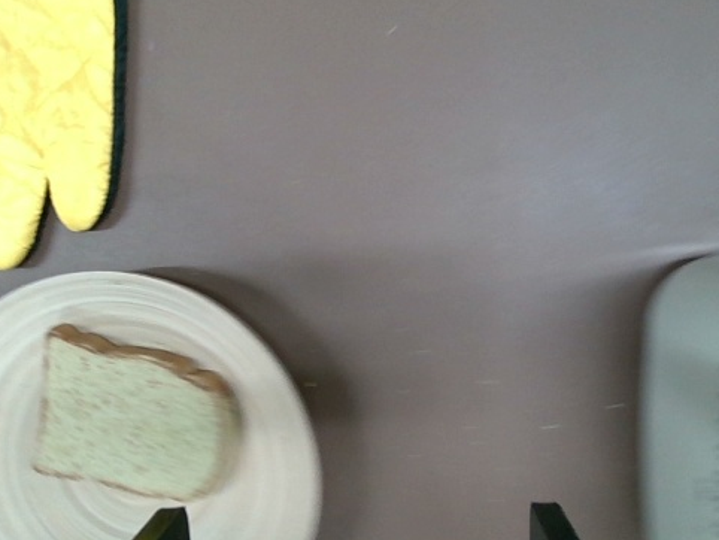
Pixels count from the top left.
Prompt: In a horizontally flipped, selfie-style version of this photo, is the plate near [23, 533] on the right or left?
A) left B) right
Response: B) right

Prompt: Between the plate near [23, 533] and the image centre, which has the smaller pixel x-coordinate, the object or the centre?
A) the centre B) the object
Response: B) the object

